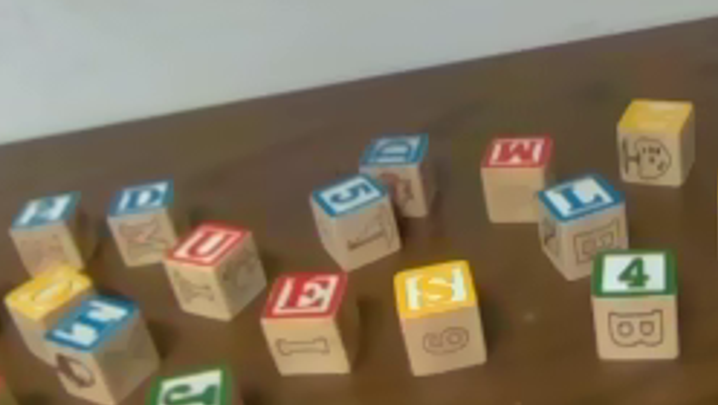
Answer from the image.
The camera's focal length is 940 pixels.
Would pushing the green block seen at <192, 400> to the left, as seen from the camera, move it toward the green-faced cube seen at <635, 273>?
No
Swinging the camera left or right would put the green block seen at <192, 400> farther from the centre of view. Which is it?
Right
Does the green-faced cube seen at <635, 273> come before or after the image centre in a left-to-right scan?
After
